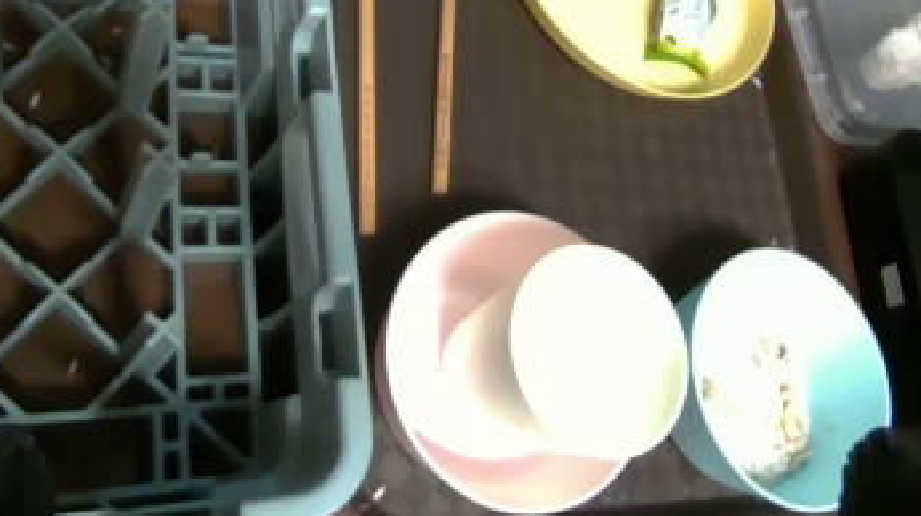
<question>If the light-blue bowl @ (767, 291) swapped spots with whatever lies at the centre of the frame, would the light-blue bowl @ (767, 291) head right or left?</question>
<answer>Left.</answer>
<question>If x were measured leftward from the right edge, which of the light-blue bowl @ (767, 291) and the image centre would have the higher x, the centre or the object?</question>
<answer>The centre.</answer>
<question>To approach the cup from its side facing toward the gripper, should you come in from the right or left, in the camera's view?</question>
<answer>Left.</answer>
